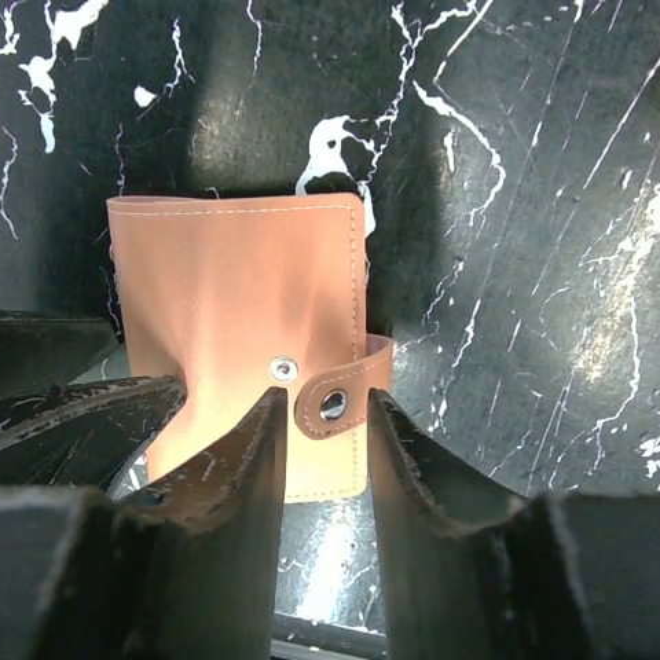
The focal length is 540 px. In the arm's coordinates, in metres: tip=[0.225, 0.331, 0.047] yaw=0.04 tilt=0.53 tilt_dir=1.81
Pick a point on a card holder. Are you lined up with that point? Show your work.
Card holder: at (242, 292)
Spot straight below the gripper: (329, 403)
Gap right in the picture ~ -0.026 m
Gap up in the picture ~ 0.028 m
Picture right, in the arm's axes = (cos(yaw), sin(yaw)) = (cos(0.04), sin(0.04)) = (0.999, 0.040)
Picture up, in the arm's axes = (-sin(yaw), cos(yaw)) = (-0.040, 0.999)
Move = gap right * picture right + gap up * picture up = -0.026 * (0.999, 0.040) + 0.028 * (-0.040, 0.999) = (-0.027, 0.027) m
Target = tip + move = (0.225, 0.331) + (-0.027, 0.027) = (0.198, 0.358) m
Distance to move = sqrt((-0.027)**2 + 0.027**2) = 0.038 m
Lined up (within 0.02 m)? 0.038 >= 0.02, so no
